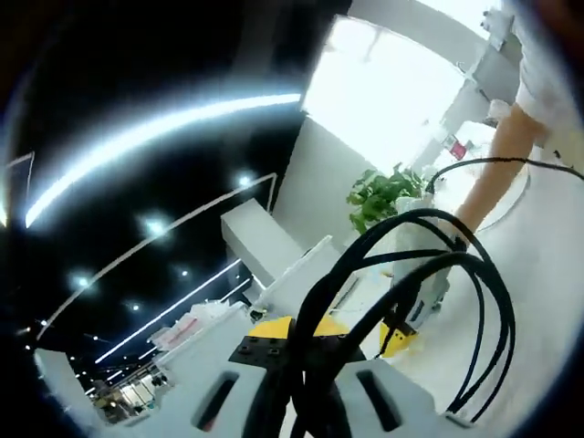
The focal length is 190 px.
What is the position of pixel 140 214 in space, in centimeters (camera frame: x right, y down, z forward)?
(-221.0, -10.3, 202.1)

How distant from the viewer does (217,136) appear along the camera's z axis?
221.7cm

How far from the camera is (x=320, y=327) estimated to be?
89mm

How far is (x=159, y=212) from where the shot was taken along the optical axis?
227.3 cm

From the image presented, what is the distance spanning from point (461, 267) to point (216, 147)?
9.068 ft

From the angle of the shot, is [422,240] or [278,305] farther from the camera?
[278,305]

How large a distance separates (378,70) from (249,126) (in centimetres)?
194.7

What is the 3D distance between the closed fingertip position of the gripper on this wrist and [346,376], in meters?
0.080

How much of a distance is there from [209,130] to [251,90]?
74.7cm

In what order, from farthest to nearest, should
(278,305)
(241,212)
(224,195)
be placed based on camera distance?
1. (241,212)
2. (224,195)
3. (278,305)

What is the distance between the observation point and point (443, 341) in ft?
0.474

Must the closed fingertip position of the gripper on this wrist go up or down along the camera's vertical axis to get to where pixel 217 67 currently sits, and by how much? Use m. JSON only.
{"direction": "up", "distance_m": 1.745}

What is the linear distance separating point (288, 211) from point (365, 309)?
4.117 m

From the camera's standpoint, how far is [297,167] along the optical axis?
3624 millimetres

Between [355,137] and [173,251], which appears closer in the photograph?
[355,137]

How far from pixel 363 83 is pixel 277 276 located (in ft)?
10.019

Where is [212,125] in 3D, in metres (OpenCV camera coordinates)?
(-1.090, -1.216, 2.024)

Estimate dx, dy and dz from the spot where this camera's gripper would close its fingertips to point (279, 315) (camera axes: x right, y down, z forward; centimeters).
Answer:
(-7.3, 31.8, 57.4)

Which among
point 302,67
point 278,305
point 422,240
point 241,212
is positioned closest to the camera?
point 422,240

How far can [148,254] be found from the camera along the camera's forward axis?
253.5 centimetres

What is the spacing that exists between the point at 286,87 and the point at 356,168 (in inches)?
64.50

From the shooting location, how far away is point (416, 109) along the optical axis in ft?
5.566

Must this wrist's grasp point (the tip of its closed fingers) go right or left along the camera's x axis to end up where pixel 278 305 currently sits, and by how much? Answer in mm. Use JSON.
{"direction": "left", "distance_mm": 71}

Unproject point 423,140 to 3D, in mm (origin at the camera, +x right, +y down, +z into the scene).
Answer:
(1526, -992, 1832)

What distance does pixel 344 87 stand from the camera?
7.091ft

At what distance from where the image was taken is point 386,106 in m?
1.941

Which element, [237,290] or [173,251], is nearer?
[173,251]
